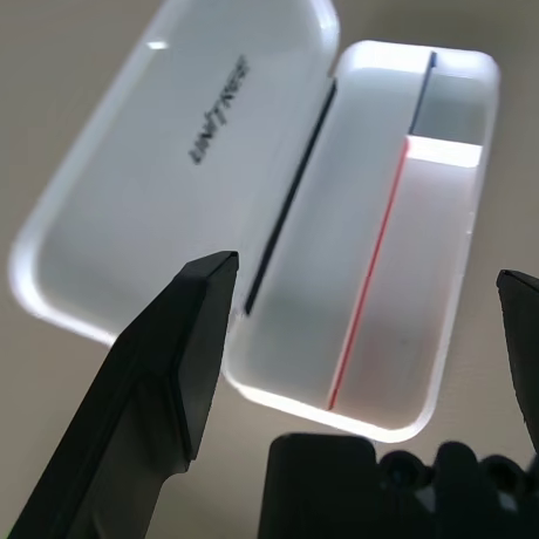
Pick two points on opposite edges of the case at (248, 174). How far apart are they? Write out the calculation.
Physical span ≈ 15.3 cm
Opposite edges: (94, 115), (467, 258)
Apparent span = √((467 - 94)² + (258 - 115)²) = 399 px
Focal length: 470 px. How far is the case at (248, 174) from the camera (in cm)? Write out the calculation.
Depth = focal length · physical span / apparent span = 470 · 15.3 / 399 = 18.0 cm
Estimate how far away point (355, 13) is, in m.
0.304
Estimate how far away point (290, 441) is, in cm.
6.3
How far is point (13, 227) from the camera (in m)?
0.266
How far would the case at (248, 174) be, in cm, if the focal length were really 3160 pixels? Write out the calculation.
Depth = focal length · physical span / apparent span = 3160 · 15.3 / 399 = 121.2 cm
